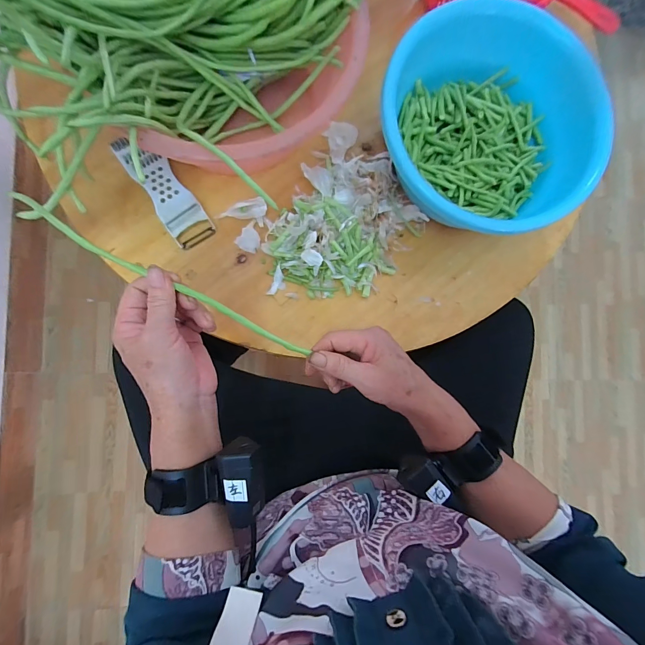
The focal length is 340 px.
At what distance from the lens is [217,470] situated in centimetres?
26.6

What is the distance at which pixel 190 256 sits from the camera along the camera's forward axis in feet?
1.544

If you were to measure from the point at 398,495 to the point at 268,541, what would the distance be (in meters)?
0.135

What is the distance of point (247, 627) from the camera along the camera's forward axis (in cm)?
22.5

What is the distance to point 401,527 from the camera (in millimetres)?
274

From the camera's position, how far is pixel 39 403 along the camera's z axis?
833 mm

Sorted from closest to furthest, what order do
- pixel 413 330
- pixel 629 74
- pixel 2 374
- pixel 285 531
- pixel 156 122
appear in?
pixel 285 531 < pixel 156 122 < pixel 413 330 < pixel 2 374 < pixel 629 74

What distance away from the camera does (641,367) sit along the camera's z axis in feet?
3.280

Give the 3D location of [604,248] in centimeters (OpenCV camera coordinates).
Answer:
(85.3, -21.5, 103.8)

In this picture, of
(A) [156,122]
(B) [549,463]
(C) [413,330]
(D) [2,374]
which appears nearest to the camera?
(A) [156,122]

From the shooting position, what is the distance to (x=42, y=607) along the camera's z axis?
78.7 centimetres

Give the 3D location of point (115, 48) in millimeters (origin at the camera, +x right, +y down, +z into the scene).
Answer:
(-209, -272, 366)

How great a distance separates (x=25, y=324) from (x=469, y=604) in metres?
1.038

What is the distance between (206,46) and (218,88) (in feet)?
0.128

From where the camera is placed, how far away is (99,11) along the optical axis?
1.107 ft

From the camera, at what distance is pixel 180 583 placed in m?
0.247

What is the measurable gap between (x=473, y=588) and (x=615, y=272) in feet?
3.935

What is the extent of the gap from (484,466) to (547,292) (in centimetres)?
88.0

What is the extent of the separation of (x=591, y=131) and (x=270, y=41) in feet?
1.350

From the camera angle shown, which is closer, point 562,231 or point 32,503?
point 562,231

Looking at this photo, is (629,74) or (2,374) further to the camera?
(629,74)

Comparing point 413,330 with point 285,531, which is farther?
point 413,330

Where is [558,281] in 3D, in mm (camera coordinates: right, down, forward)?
(696, -113, 1003)
